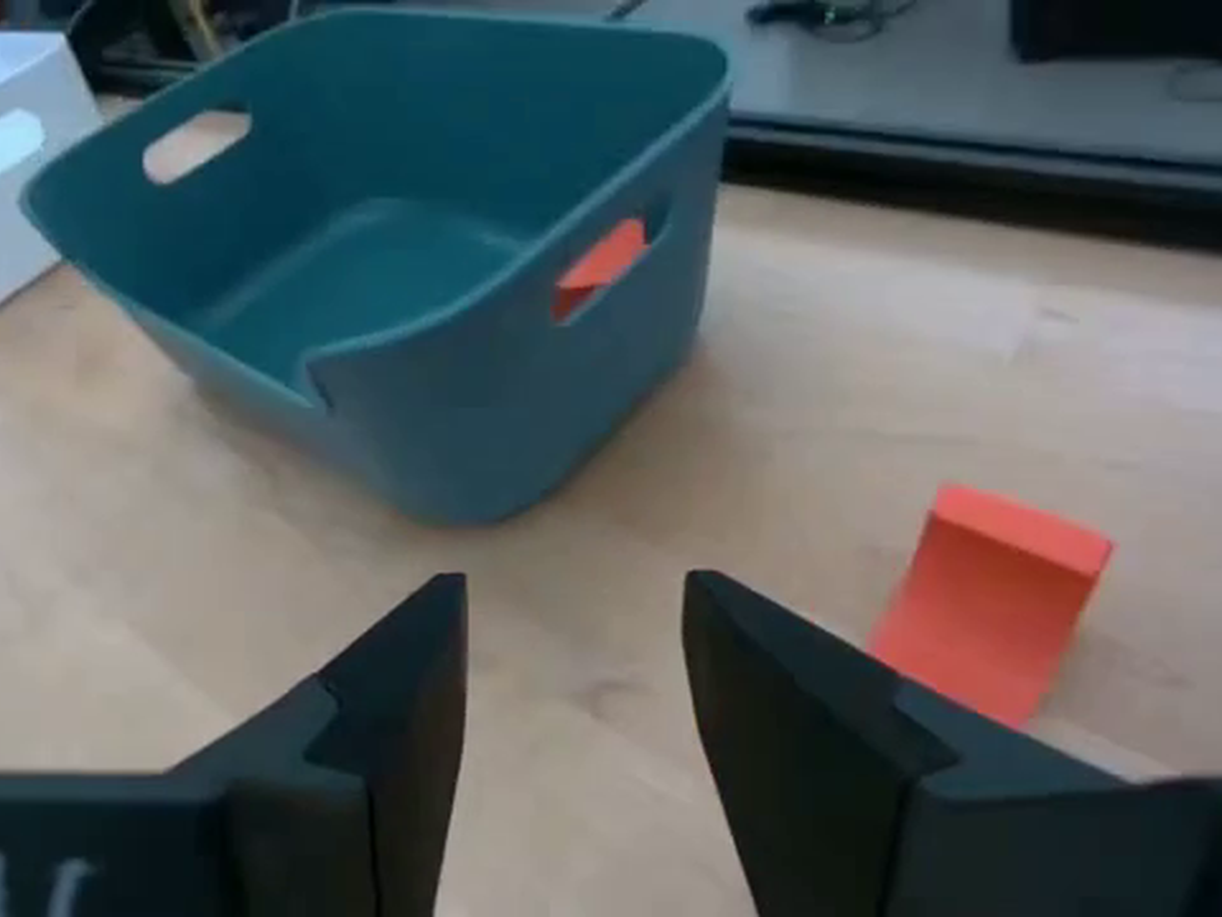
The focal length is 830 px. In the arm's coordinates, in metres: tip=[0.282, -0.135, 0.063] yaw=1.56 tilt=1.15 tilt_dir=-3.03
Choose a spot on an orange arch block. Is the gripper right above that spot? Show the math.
Orange arch block: pixel (991, 604)
Going straight down, the gripper lands at: (645, 819)
Error right in the image ≈ 0.071 m
Error up in the image ≈ 0.027 m
Image right, in the arm's axes = (cos(yaw), sin(yaw)) = (cos(1.56), sin(1.56)) = (0.011, 1.000)
Image up, in the arm's axes = (-sin(yaw), cos(yaw)) = (-1.000, 0.011)
Move = error right × image right + error up × image up = 0.071 × (0.011, 1.000) + 0.027 × (-1.000, 0.011) = (-0.026, 0.071) m
Target = tip + move = (0.282, -0.135) + (-0.026, 0.071) = (0.256, -0.064) m
Length of the move = √((-0.026)² + 0.071²) = 0.076 m
Lined up (within 0.02 m)? 0.076 ≥ 0.02, so no
